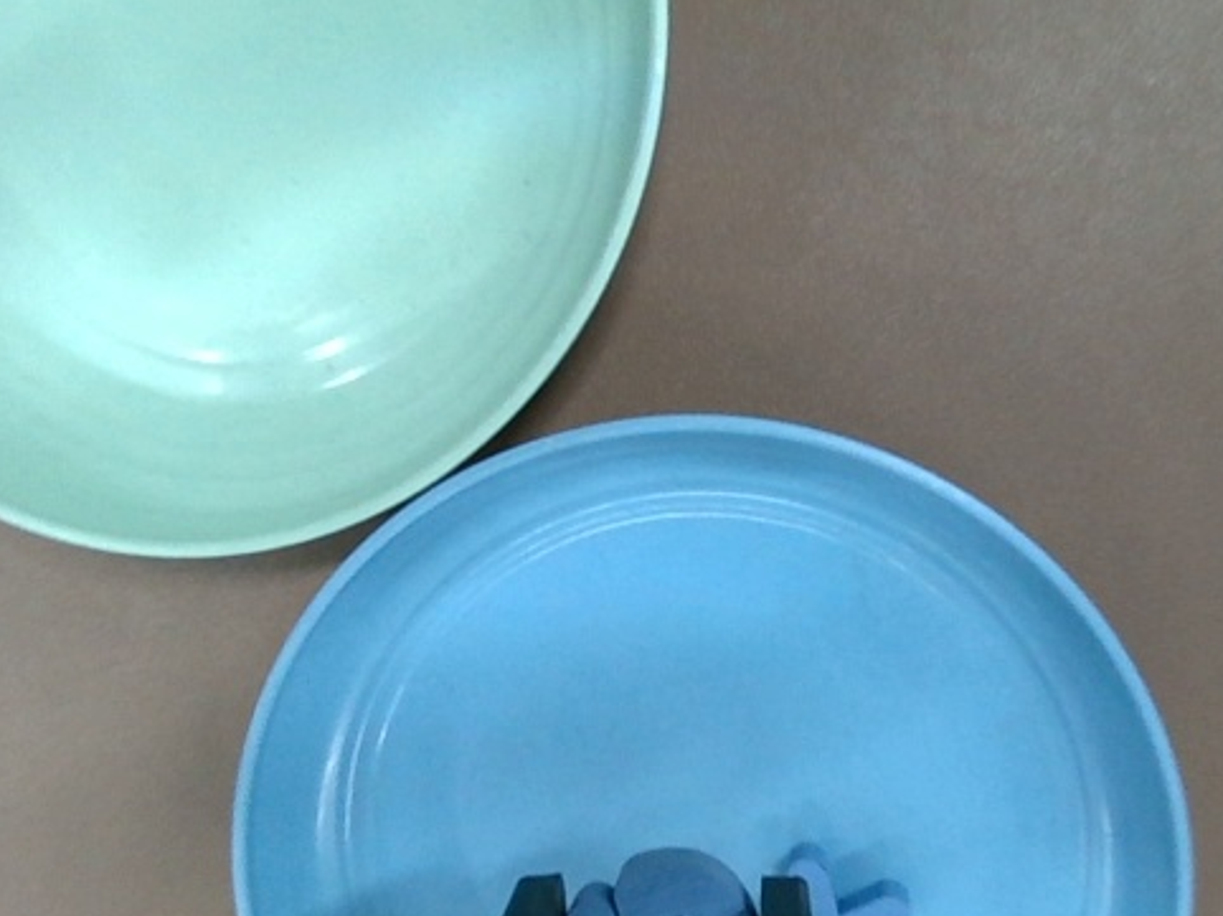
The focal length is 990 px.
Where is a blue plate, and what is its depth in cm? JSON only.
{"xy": [739, 640], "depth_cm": 21.8}
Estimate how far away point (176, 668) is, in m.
0.238
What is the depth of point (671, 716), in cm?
22.2
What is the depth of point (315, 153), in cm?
21.2
